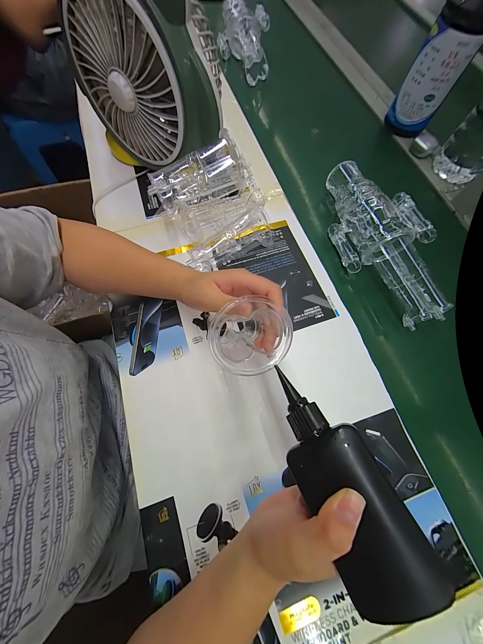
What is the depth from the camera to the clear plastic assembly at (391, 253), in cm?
35.2
